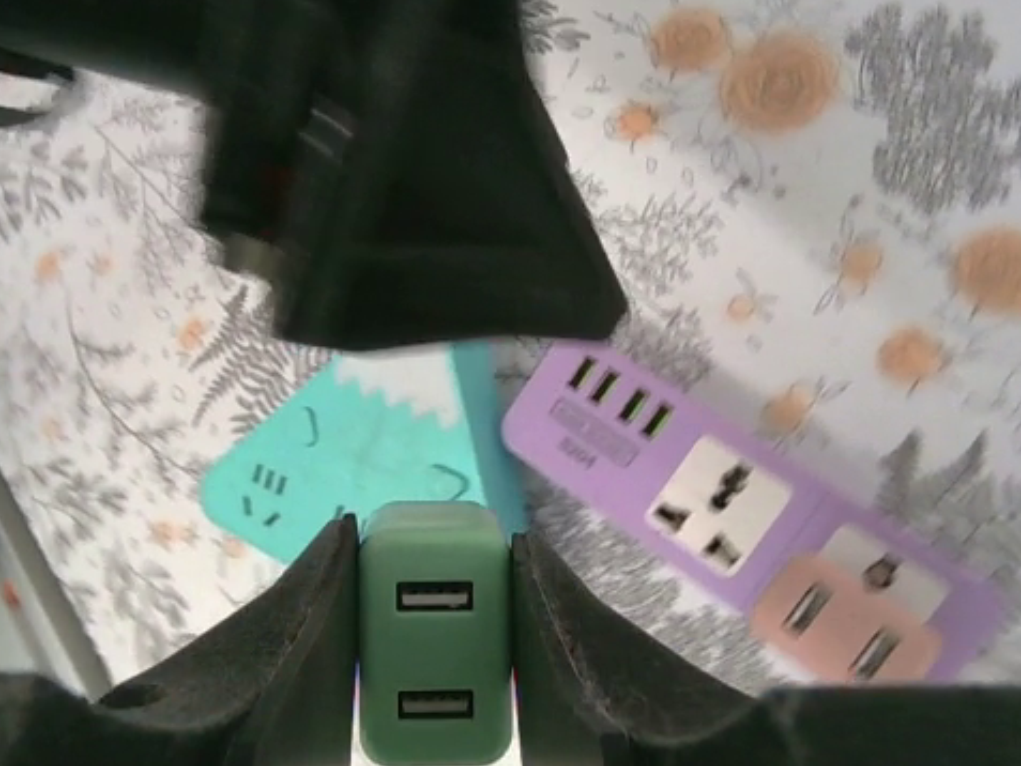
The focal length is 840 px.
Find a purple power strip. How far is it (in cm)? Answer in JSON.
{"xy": [741, 521], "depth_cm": 26.3}
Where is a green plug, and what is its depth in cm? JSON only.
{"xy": [433, 557], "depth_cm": 13.4}
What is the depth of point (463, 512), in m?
0.149
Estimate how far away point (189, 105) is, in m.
0.441
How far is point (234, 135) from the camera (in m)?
0.149
